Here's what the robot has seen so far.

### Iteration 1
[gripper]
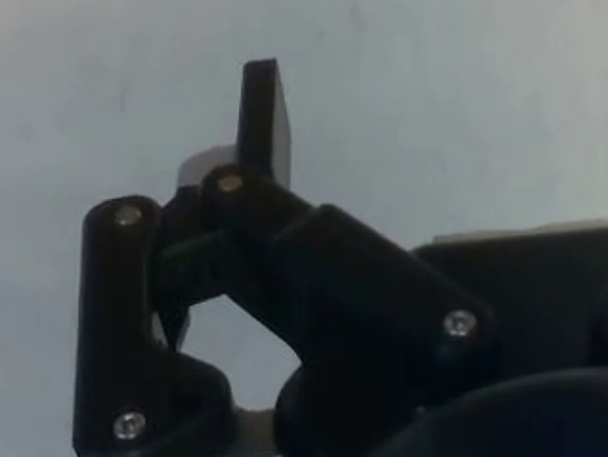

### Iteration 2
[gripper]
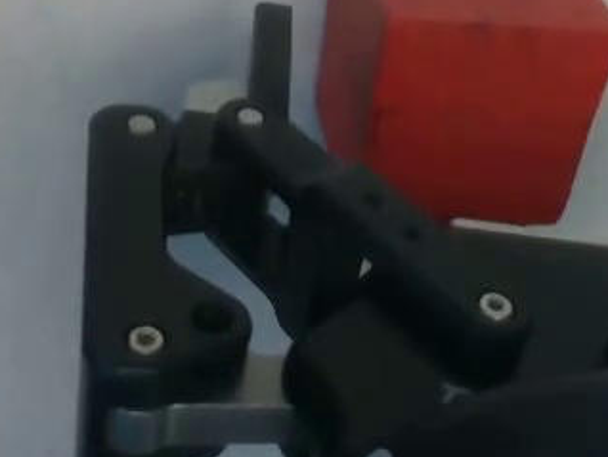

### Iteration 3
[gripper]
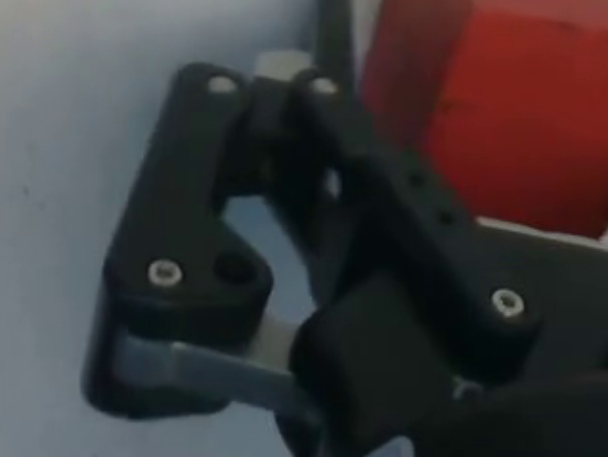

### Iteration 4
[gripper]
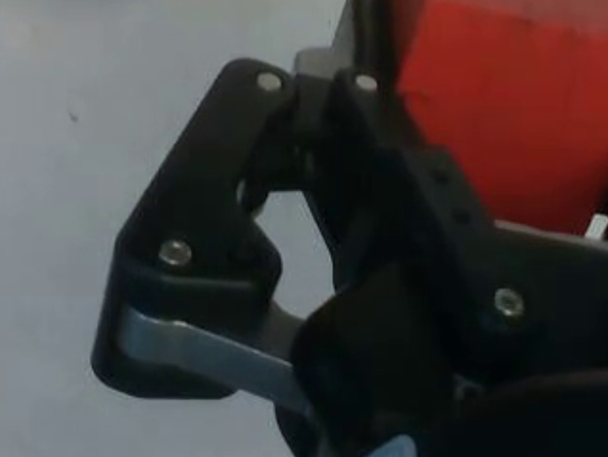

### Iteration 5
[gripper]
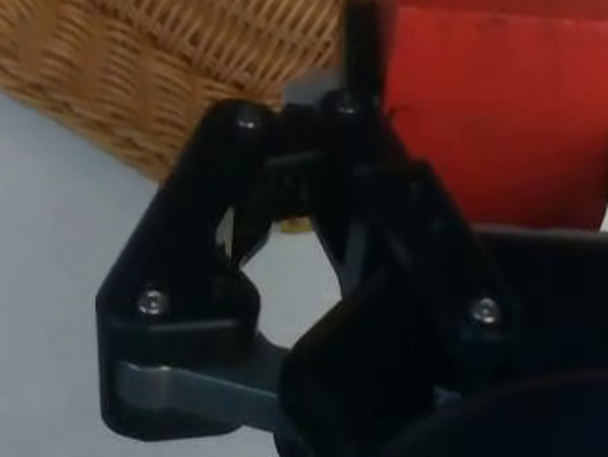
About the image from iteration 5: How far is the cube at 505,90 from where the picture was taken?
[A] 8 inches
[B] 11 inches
[A] 8 inches
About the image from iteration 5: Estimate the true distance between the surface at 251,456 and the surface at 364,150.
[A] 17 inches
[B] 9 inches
[A] 17 inches
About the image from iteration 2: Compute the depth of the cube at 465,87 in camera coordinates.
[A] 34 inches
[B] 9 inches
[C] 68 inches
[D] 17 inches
[B] 9 inches
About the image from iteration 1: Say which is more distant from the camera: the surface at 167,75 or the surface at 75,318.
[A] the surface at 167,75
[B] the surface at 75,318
[B] the surface at 75,318
